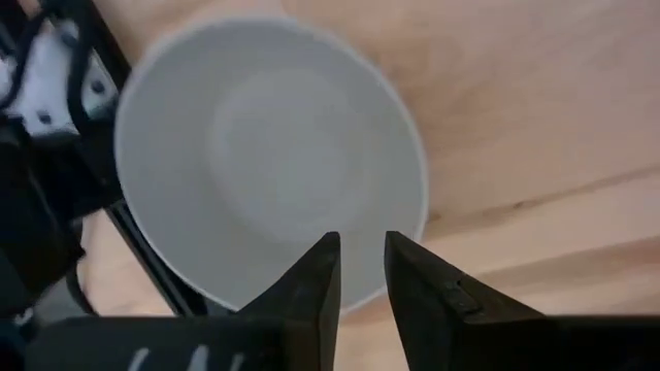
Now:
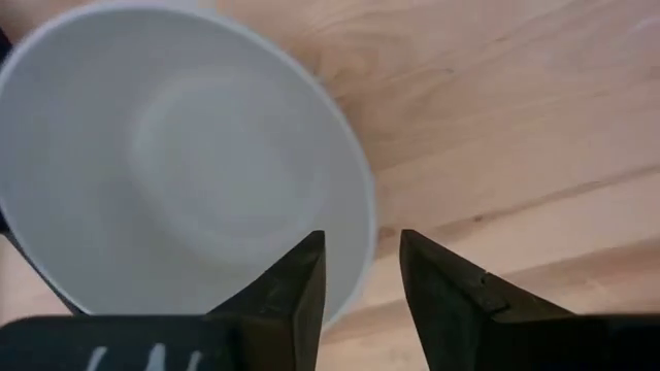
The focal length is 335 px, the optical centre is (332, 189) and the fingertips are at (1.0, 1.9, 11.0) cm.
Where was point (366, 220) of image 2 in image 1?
[417, 203]
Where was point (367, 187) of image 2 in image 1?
[422, 173]
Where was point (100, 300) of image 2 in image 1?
[185, 263]
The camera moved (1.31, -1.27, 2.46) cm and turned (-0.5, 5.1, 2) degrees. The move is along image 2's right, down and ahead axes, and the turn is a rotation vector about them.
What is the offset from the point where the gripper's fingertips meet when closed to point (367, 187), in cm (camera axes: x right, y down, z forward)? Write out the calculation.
Match in image 1: (422, 173)
Lens distortion: small
With the camera's turn undone = (422, 173) rotated by (0.5, -5.1, -2) degrees = (390, 168)
Parallax in x = 390 − 367 = 23 px
Pixels from centre = 390 − 332 = 58 px
Depth = (focal length × move right − pixels from centre × move ahead) / parallax = (335 × 1.31 − 58 × 2.46) / 23 = (438.85 − 142.68) / 23 = 296.17 / 23 = 12.9 cm
Right of the camera = (x − centre x) × depth / focal length = (367 − 332) × 12.9 / 335 = 1.3 cm
Down from the camera = (y − centre y) × depth / focal length = (187 − 189) × 12.9 / 335 = -0.1 cm
From the fingertips = (right, down, depth) − fingertips = (1.3, -0.1, 12.9) − (1.0, 1.9, 11.0) = (0.3, -2.0, 1.9) cm
If I closed now, would that point be between the fingertips? no
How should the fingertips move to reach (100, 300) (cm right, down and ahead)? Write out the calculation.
Match in image 1: (185, 263)
Lens distortion: small
With the camera's turn undone = (185, 263) rotated by (0.5, -5.1, -2) degrees = (151, 269)
Parallax in x = 151 − 100 = 51 px
Pixels from centre = 151 − 332 = -181 px
Depth = (focal length × move right − pixels from centre × move ahead) / parallax = (335 × 1.31 − (-181) × 2.46) / 51 = (438.85 − (-445.26)) / 51 = 884.11 / 51 = 17.3 cm
Right of the camera ≈ -12.2 cm
Down from the camera ≈ 5.8 cm
From the fingertips = (right, down, depth) − fingertips = (-12.2, 5.8, 17.3) − (1.0, 1.9, 11.0) = (-13.2, 3.9, 6.3) cm
If I closed now, would that point be between the fingertips? no
